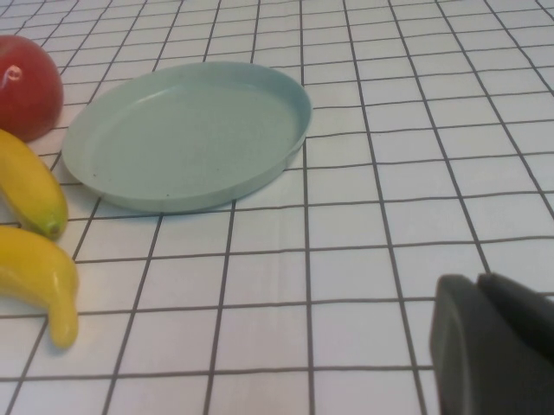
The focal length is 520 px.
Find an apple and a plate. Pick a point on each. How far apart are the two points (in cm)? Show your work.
Apple: at (31, 88), depth: about 39.9 cm
Plate: at (187, 137), depth: about 39.4 cm
Gap across the image: about 12.3 cm
Depth gap = 39.9 - 39.4 = 0.5 cm
Straight-line distance = sqrt(gap across the image^2 + depth gap^2) = sqrt(12.3^2 + 0.5^2) = 12.3 cm
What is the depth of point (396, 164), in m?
0.35
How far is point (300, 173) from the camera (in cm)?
35.3
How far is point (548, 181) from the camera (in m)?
0.32
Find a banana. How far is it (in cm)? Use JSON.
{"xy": [31, 192], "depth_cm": 32.3}
